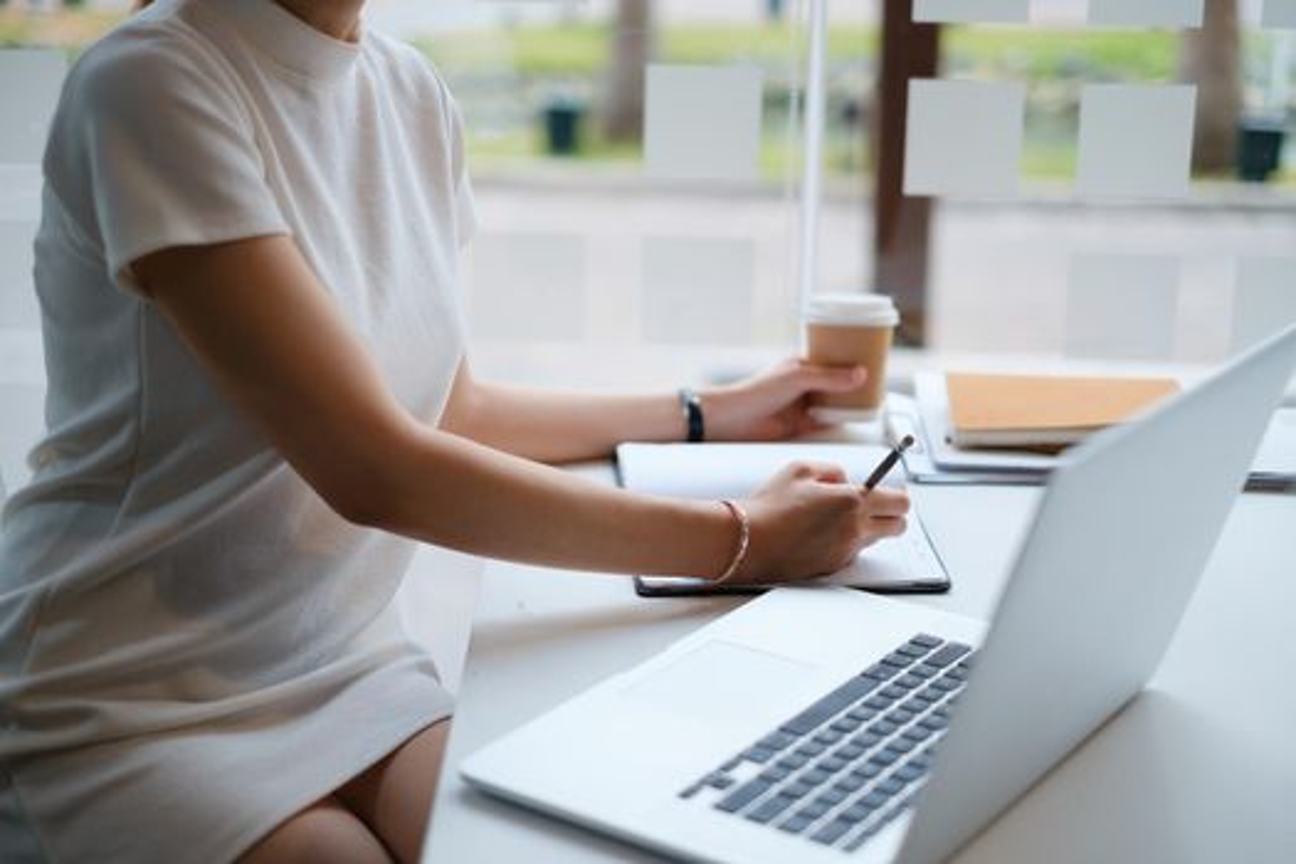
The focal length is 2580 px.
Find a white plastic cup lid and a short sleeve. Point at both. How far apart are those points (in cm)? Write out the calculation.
White plastic cup lid: at (852, 309), depth ≈ 229.6 cm
Short sleeve: at (159, 154), depth ≈ 177.9 cm
Offset in the image plane ≈ 52.6 cm
Depth offset = 229.6 - 177.9 = 51.7 cm
Total distance = √(offset in the image plane² + depth offset²) = √(52.6² + 51.7²) = 73.8 cm
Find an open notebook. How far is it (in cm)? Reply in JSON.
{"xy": [754, 472], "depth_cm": 213.4}
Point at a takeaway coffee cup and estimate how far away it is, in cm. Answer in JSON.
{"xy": [850, 346], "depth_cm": 229.8}
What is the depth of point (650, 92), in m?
2.523
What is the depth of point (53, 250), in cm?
189.8
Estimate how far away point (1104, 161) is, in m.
2.482
